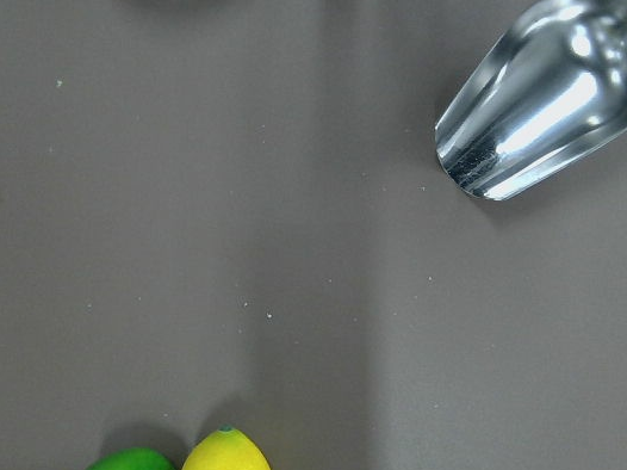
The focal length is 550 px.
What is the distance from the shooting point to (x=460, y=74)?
1.244ft

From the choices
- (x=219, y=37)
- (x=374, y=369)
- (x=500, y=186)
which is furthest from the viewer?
(x=219, y=37)

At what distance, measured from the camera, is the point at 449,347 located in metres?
0.377

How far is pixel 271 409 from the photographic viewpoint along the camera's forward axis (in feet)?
1.314

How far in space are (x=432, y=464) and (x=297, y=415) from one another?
0.323 ft

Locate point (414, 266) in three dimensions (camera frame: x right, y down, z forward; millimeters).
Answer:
(70, 22, 383)

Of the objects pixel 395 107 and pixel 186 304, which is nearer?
pixel 395 107

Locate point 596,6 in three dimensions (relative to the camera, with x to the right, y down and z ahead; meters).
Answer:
(0.177, -0.143, 0.331)

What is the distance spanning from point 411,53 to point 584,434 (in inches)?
11.20

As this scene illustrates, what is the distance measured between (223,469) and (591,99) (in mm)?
331

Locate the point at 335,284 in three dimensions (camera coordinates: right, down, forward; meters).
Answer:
(0.016, 0.035, 0.393)

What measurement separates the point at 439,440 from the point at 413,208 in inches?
6.31

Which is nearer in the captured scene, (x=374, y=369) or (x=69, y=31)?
(x=374, y=369)

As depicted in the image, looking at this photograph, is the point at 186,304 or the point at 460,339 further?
the point at 186,304

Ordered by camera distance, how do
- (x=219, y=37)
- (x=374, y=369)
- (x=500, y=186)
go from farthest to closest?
(x=219, y=37) > (x=374, y=369) > (x=500, y=186)

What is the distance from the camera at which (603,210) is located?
35.9 cm

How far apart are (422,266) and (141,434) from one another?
242mm

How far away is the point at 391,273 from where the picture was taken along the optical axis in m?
0.386

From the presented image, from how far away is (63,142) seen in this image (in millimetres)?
438

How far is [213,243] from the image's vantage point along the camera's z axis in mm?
412

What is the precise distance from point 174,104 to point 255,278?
14.6cm

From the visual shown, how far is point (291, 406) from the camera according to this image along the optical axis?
39.8 centimetres

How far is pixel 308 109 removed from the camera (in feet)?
1.312
